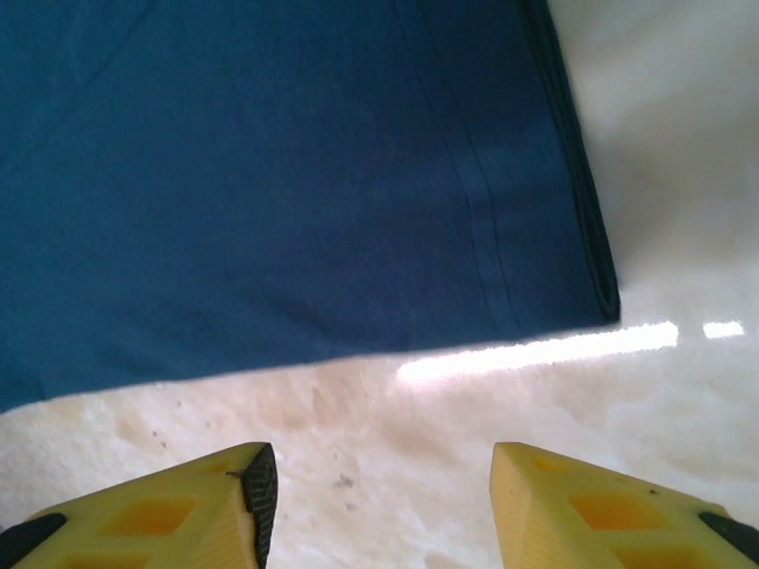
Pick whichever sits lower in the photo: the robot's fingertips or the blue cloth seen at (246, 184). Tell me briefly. In the photo, the robot's fingertips appear lower than the blue cloth seen at (246, 184).
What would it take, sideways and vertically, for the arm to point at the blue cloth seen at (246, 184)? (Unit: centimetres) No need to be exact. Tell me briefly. Adjust 5 cm left and 4 cm up.
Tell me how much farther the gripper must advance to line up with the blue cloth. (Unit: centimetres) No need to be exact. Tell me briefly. 9 cm forward.
